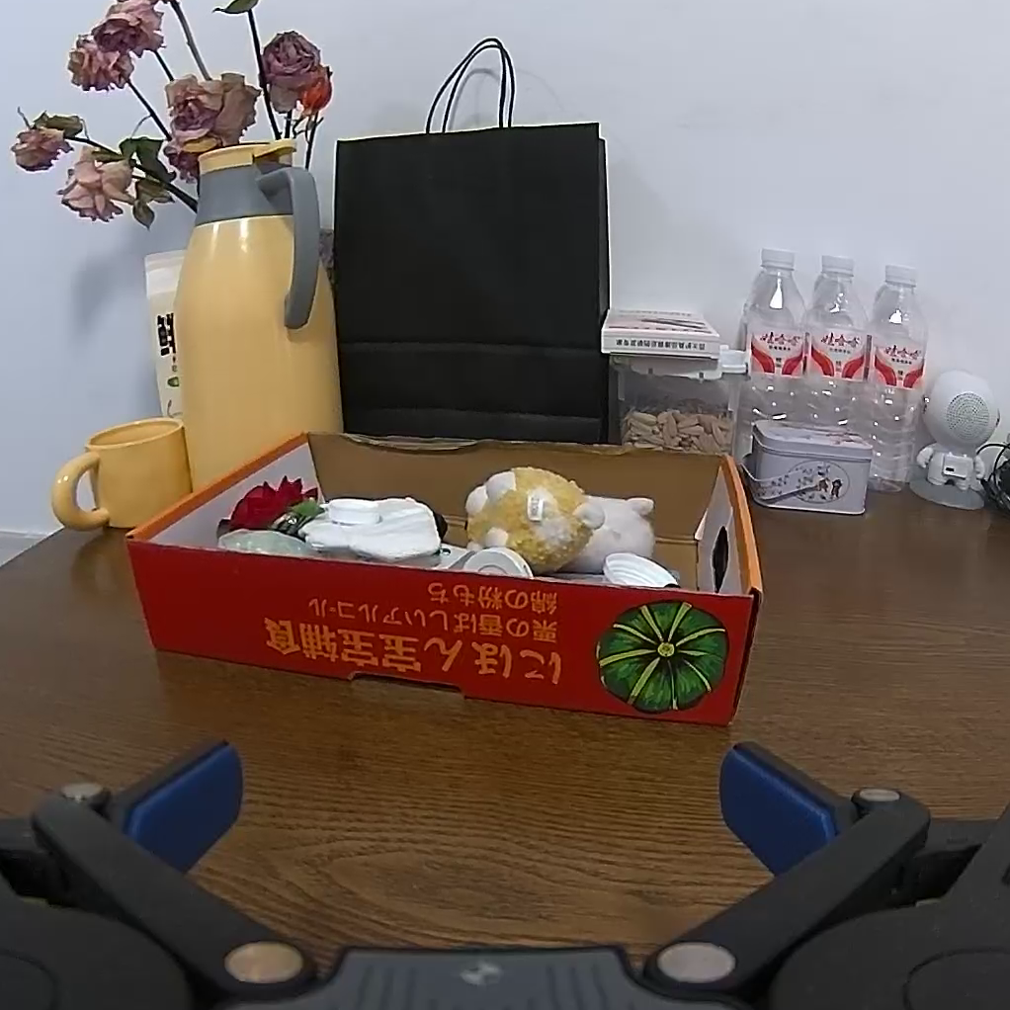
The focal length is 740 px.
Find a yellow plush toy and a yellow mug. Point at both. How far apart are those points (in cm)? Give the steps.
Yellow plush toy: pixel (534, 514), depth ≈ 37.6 cm
Yellow mug: pixel (138, 469), depth ≈ 57.6 cm
Difference across the image ≈ 32.6 cm
Depth difference = 57.6 − 37.6 = 20.0 cm
Straight-line distance = √(difference across the image² + depth difference²) = √(32.6² + 20.0²) = 38.2 cm
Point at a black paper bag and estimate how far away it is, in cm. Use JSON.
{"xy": [468, 241], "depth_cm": 61.2}
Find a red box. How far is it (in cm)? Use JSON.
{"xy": [561, 643], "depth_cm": 33.1}
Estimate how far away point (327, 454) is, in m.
0.574
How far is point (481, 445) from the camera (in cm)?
54.0
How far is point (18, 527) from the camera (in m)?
1.024
